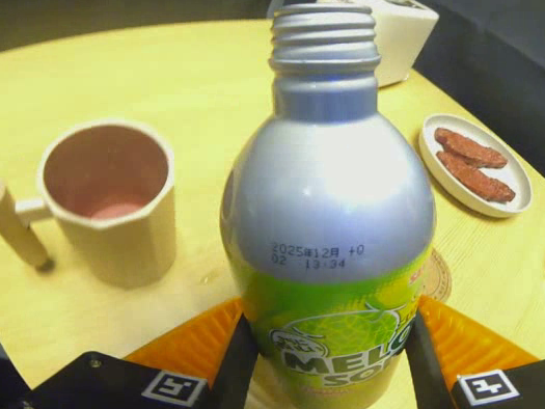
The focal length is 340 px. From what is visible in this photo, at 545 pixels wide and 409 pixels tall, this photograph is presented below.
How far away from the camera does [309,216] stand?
0.253 ft

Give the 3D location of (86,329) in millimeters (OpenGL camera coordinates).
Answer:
(-148, -114, -219)

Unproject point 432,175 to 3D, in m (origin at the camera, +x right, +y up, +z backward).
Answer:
(0.202, 0.039, -0.397)

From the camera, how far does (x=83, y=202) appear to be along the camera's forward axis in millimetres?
247

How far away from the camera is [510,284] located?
0.991 feet

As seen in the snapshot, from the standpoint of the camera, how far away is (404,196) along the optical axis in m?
0.079

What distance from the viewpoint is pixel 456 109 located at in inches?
21.38

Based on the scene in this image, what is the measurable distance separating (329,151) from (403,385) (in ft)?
0.791

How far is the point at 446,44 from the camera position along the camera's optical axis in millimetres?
592

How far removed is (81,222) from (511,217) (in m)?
0.470

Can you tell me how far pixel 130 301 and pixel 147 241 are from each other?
3.23 inches

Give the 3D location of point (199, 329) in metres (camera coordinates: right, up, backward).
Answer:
(-0.029, -0.055, -0.122)

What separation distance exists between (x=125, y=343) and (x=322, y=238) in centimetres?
21.9

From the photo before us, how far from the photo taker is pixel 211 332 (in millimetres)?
120

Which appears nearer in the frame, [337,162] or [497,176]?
[337,162]

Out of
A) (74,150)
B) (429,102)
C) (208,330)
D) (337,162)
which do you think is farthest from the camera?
(429,102)

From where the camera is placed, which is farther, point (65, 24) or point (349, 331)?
point (65, 24)

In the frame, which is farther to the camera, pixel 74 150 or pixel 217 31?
pixel 217 31

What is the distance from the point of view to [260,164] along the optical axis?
8.5cm

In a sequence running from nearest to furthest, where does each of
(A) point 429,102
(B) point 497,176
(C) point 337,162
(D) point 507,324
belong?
(C) point 337,162, (D) point 507,324, (B) point 497,176, (A) point 429,102

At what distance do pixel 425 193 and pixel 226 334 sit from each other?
9.0 cm

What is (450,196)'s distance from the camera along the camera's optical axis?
1.252ft

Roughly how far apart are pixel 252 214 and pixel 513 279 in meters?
0.366
